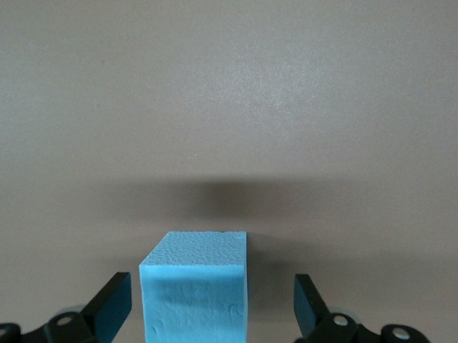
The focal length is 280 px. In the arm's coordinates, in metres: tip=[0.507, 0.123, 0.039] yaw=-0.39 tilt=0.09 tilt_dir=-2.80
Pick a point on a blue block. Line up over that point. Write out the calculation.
Blue block: at (193, 276)
Going straight down, the gripper lands at: (213, 279)
Offset right in the picture ~ -0.008 m
Offset up in the picture ~ 0.013 m
Picture right, in the arm's axes = (cos(yaw), sin(yaw)) = (cos(-0.39), sin(-0.39)) = (0.925, -0.380)
Picture up, in the arm's axes = (-sin(yaw), cos(yaw)) = (0.380, 0.925)
Move = offset right * picture right + offset up * picture up = -0.008 * (0.925, -0.380) + 0.013 * (0.380, 0.925) = (-0.002, 0.015) m
New position = tip + move = (0.507, 0.123) + (-0.002, 0.015) = (0.505, 0.138) m
Distance to move = sqrt((-0.002)**2 + 0.015**2) = 0.015 m
Lined up to begin with (within 0.02 m)? 0.015 < 0.02, so yes
